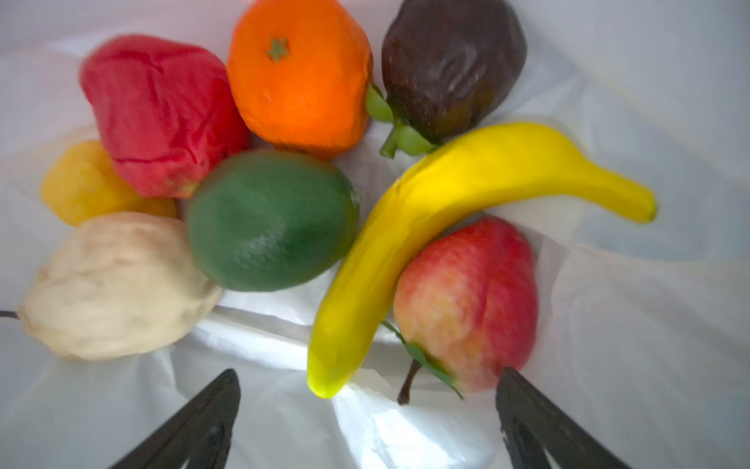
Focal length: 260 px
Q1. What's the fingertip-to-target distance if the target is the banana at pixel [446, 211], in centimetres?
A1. 7.6 centimetres

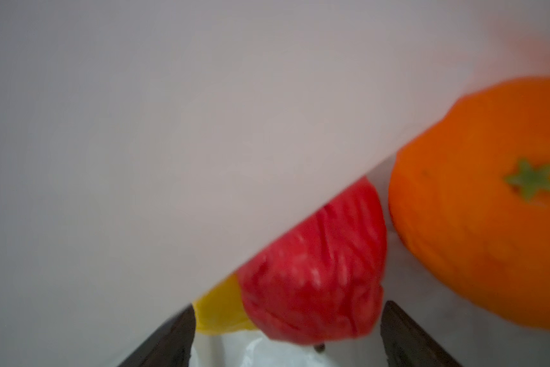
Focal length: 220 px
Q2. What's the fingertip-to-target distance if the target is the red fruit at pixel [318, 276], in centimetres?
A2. 3.7 centimetres

